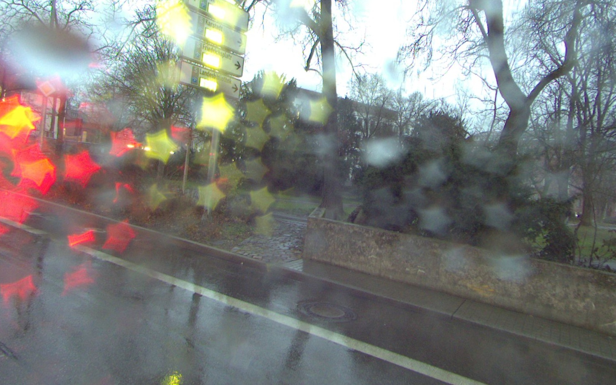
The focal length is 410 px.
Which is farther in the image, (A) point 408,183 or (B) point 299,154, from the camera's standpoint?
(B) point 299,154

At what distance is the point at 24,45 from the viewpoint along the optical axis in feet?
44.6

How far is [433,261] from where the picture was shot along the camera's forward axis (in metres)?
6.55

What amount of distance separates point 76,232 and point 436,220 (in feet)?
23.2

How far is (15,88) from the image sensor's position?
13.6m

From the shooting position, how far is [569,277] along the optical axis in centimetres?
555

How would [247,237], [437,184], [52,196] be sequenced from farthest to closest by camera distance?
[52,196], [247,237], [437,184]

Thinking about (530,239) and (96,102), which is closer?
(530,239)

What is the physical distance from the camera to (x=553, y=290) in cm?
564

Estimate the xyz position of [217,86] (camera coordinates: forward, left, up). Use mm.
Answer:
(10102, 2223, 2502)

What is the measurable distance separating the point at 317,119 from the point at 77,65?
30.0 meters

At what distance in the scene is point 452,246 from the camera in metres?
6.40

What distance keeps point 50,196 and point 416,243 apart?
11252 millimetres

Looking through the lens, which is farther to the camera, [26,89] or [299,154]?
[299,154]

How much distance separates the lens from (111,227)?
9694mm

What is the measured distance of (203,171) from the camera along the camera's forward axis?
31.1 meters

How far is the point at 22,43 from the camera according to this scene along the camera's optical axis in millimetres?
15994

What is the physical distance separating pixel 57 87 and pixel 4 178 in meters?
3.40

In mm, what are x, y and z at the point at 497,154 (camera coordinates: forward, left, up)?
(7632, -3574, 680)

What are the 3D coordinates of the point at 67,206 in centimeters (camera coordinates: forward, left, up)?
(1142, 657, -36)

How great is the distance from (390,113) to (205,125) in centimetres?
2028

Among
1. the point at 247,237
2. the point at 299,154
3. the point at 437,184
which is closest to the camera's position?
the point at 437,184

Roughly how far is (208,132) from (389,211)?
26.6 metres
